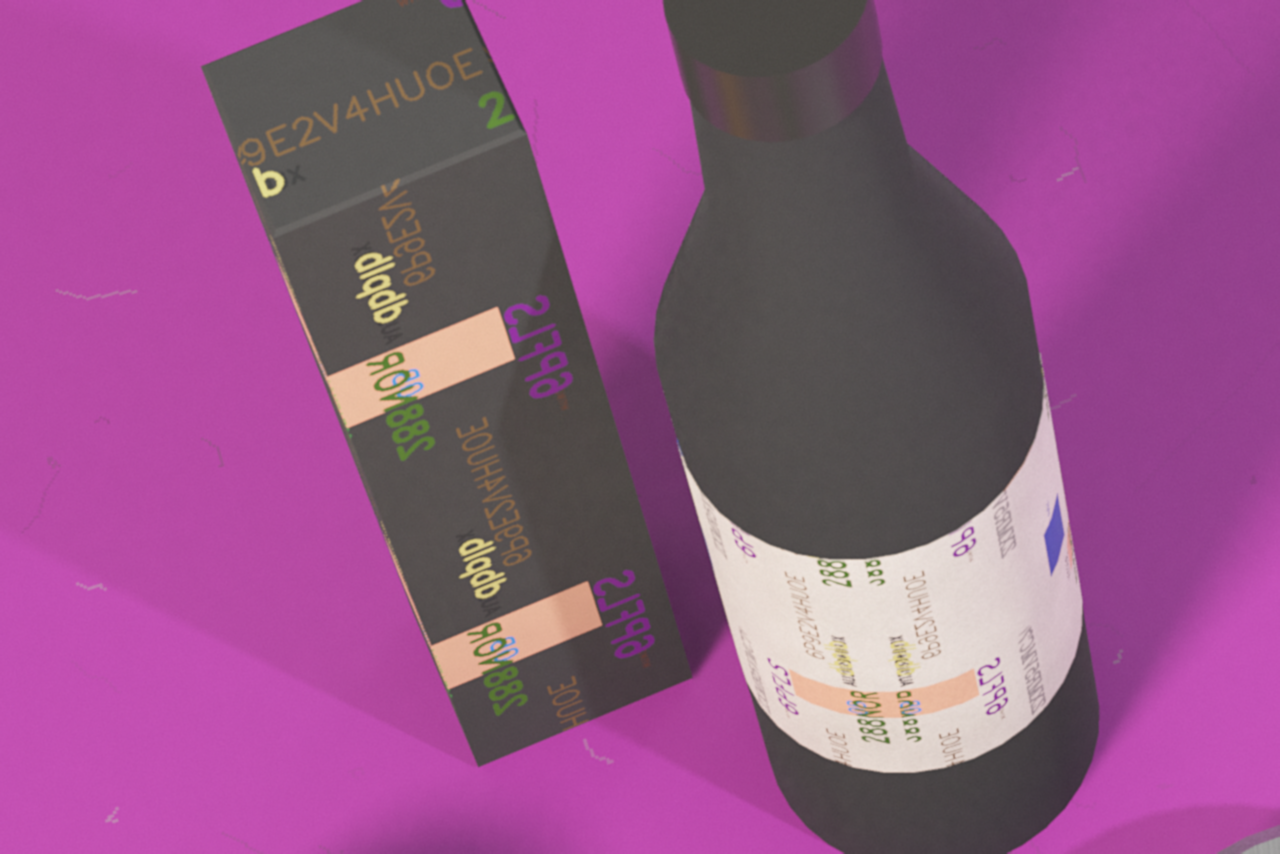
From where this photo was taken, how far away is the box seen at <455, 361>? 0.896 meters
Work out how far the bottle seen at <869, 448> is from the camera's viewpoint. 0.859 meters
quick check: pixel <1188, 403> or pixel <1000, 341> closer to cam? Pixel <1000, 341>
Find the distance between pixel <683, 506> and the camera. 1.027 meters
